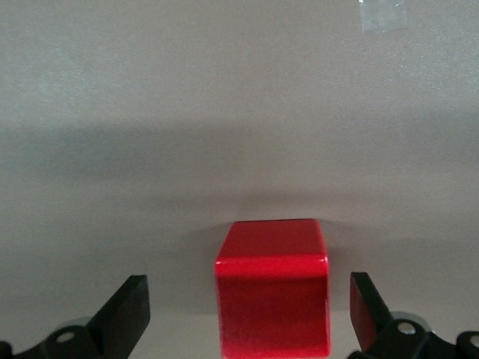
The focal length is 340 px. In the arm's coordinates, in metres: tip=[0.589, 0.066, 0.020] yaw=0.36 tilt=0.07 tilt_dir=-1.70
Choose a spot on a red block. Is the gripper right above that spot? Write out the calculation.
Red block: pixel (272, 287)
Going straight down, the gripper lands at: (251, 280)
Gap right in the image ≈ 0.012 m
Gap up in the image ≈ 0.005 m, ignoring height (the point only appears below the landing spot because of the viewpoint)
Image right, in the arm's axes = (cos(yaw), sin(yaw)) = (cos(0.36), sin(0.36)) = (0.936, 0.352)
Image up, in the arm's axes = (-sin(yaw), cos(yaw)) = (-0.352, 0.936)
Move = gap right * image right + gap up * image up = 0.012 * (0.936, 0.352) + 0.005 * (-0.352, 0.936) = (0.009, 0.009) m
New position = tip + move = (0.589, 0.066) + (0.009, 0.009) = (0.598, 0.075) m
Length of the move = sqrt(0.009^2 + 0.009^2) = 0.013 m
Lined up (within 0.02 m)? 0.013 < 0.02, so yes
